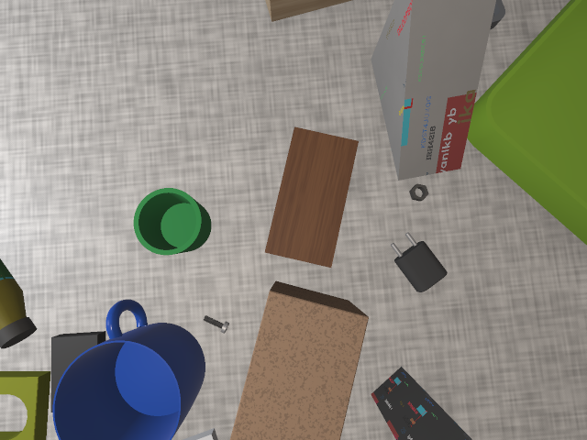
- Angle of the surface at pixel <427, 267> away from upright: 90 deg
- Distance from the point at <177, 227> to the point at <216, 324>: 0.11 meters
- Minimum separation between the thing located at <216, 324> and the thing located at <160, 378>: 0.02 meters
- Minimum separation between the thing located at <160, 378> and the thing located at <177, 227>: 0.05 meters
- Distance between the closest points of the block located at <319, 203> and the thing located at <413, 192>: 0.07 meters
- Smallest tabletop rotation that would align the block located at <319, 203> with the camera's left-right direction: 77 deg
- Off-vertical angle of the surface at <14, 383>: 90 deg
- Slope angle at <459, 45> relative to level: 45 deg
